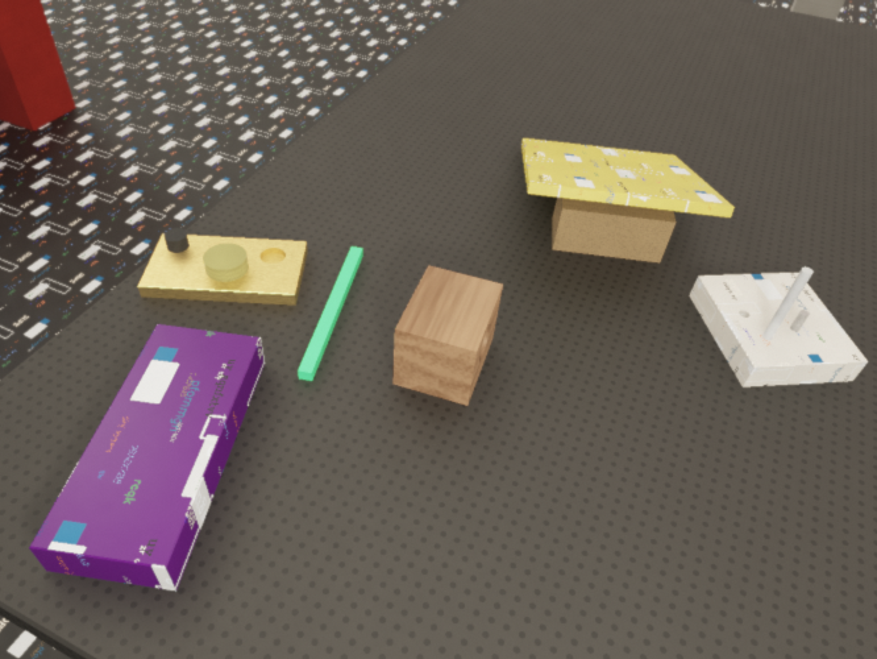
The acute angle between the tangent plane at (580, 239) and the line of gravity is 0°.
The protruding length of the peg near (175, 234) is 1.1 cm.
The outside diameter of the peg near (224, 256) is 3.2 cm.
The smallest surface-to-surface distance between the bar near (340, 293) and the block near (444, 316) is 5.3 cm.
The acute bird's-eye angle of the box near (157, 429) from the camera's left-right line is 84°.
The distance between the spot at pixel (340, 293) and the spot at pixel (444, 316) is 10.9 cm.
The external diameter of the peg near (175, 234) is 1.7 cm.
